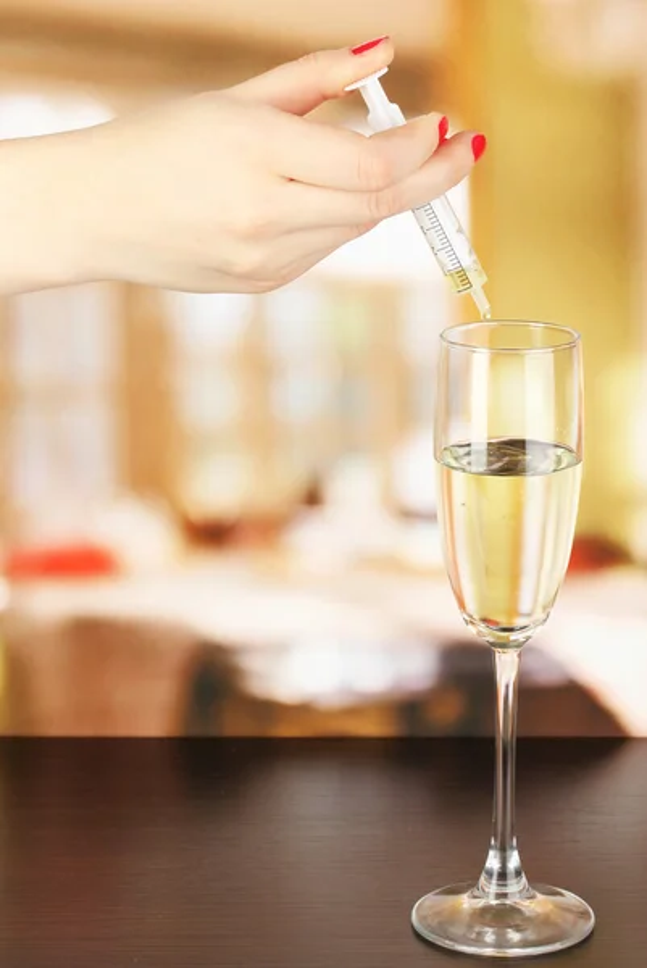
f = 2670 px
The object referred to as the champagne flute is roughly twenty-two centimetres long.
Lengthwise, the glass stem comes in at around nine centimetres.
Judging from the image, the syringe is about ten centimetres long.
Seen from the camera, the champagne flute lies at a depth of ninety-one centimetres.
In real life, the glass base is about six centimetres long.
